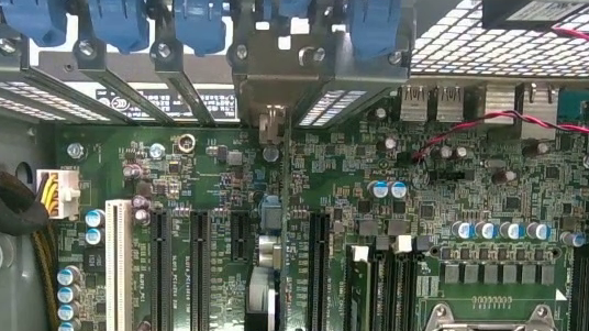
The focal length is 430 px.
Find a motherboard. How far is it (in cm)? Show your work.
Location: (419, 260)
Edges: (60, 240), (583, 270)
Size in pixels = √((583 - 60)² + (270 - 240)²) = 524 px
Actual size ≈ 27.9 cm
Depth = focal length × actual size / size in pixels = 430 × 27.9 / 524 = 22.9 cm
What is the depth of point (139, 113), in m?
0.193
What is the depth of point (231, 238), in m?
0.224
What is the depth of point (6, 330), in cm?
19.2
